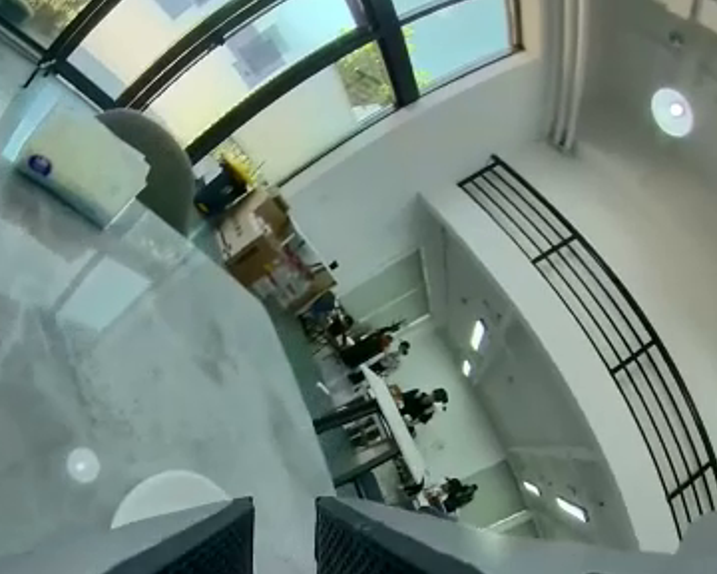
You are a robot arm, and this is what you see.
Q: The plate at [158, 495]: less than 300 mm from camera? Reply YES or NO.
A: YES
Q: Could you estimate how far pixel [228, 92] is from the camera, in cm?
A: About 264.0 cm
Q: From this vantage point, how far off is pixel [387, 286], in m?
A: About 5.952 m
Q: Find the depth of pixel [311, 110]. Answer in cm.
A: About 324.6 cm
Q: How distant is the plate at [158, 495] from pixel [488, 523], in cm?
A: About 738.5 cm
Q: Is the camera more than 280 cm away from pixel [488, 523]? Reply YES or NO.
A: YES
